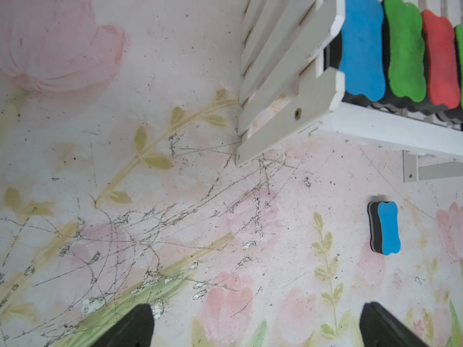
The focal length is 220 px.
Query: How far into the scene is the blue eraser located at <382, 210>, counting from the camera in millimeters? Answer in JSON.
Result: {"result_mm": 318}
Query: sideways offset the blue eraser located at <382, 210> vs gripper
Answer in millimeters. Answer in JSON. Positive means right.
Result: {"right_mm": 181}
